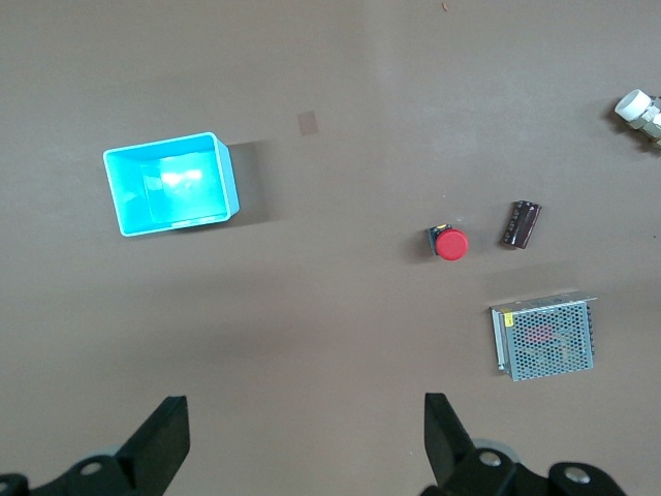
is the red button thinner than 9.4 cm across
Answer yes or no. yes
